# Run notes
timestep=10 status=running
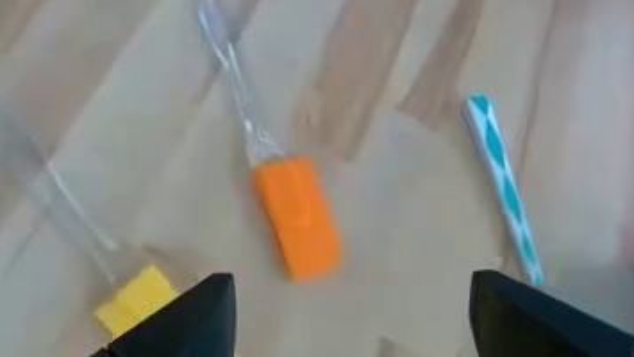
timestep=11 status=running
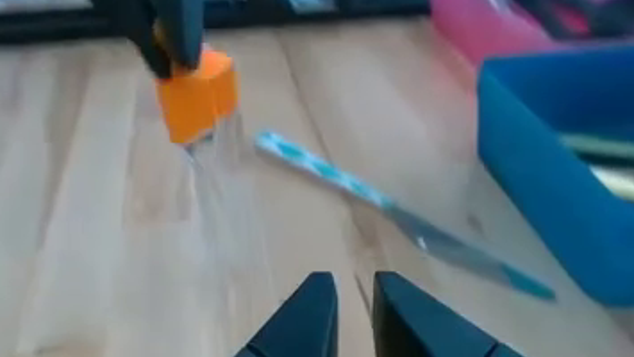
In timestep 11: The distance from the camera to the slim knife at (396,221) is 36 centimeters.
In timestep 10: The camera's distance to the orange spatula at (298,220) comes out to 28 centimeters.
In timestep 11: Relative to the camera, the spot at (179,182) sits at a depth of 40 centimeters.
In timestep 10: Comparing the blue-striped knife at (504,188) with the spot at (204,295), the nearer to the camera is the spot at (204,295).
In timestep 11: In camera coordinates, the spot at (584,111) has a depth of 44 centimeters.
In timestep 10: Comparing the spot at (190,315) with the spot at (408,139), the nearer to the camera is the spot at (190,315).
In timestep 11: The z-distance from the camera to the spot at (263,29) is 65 centimeters.
